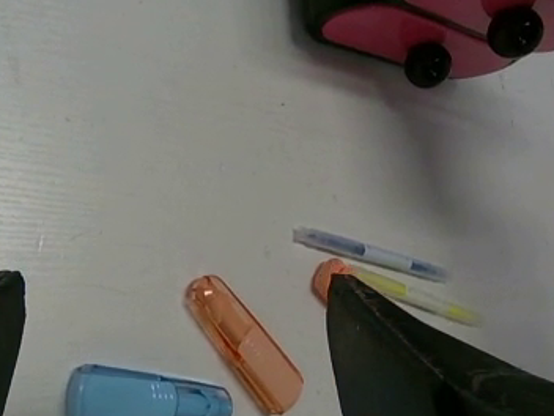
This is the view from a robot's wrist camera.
(1) Out of the spot at pixel (295, 320) and the spot at pixel (383, 191), which is closer in? Tell me briefly.
Solution: It's the spot at pixel (295, 320).
(2) The spot at pixel (227, 331) is how far from the camera? (Unit: inches) Round it. Tell me briefly.
Solution: Somewhere near 12 inches.
(3) Tell me: the spot at pixel (199, 273) or the spot at pixel (496, 33), which is nearer the camera? Tell me briefly.
Solution: Should be the spot at pixel (199, 273).
(4) What distance separates the spot at pixel (136, 18) from the camera? (Unit: inches) Round it. Tell me briefly.
Solution: I'd say 12 inches.
